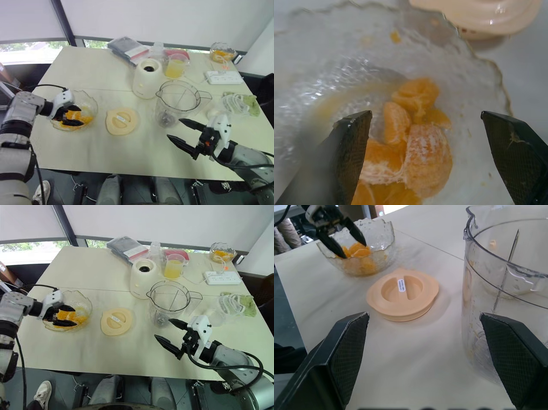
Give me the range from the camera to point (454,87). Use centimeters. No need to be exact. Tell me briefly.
Estimated at 15 cm.
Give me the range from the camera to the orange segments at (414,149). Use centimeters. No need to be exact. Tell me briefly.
Estimated at 12 cm.
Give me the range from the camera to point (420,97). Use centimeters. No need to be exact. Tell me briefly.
Estimated at 13 cm.
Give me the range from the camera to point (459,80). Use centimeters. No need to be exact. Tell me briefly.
Estimated at 15 cm.
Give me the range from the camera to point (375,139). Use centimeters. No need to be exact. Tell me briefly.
Estimated at 13 cm.
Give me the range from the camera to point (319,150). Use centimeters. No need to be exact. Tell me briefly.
Estimated at 6 cm.
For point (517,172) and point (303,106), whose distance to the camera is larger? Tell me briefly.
I think point (303,106).
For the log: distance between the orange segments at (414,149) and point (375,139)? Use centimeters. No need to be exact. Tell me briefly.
3 cm
